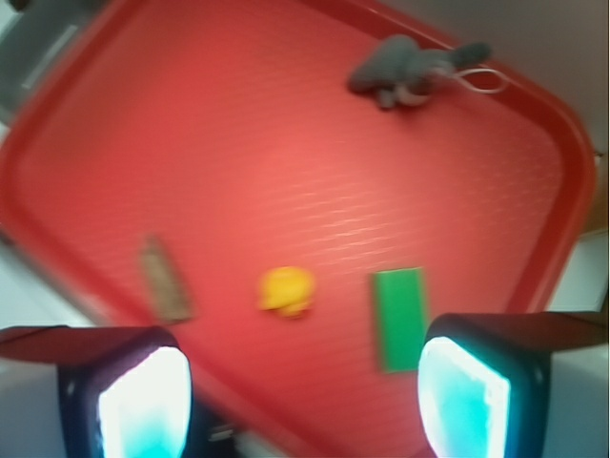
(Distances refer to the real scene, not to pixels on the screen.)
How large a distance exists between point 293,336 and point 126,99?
217 mm

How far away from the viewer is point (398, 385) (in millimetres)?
205

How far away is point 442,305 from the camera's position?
212 mm

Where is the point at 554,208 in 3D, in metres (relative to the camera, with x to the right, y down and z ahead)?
(0.200, -0.019, 0.223)

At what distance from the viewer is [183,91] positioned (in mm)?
238

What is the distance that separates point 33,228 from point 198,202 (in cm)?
12.8

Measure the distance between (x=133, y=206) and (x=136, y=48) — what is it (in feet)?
0.44

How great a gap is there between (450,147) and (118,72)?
26.5 cm

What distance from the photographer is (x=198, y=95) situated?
0.24 m

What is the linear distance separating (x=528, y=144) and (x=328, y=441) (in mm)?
263

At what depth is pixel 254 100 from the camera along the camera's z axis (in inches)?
9.34

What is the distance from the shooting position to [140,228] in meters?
0.22

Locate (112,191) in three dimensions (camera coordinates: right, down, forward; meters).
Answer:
(-0.130, -0.031, 0.226)

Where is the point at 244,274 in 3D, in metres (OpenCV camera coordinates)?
(-0.031, 0.028, 0.217)

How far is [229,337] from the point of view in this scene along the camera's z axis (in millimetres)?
209

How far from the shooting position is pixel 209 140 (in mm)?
232

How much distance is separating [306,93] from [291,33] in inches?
2.18

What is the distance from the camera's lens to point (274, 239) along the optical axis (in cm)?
22.1
